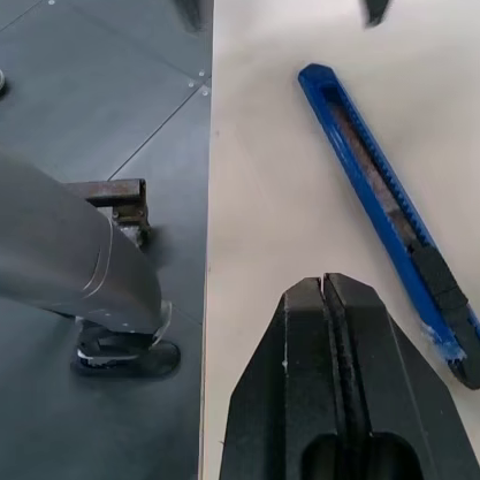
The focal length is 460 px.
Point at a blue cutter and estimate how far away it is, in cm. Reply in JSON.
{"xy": [454, 328], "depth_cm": 12.7}
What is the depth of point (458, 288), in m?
0.132
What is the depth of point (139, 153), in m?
0.968
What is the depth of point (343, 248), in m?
0.142
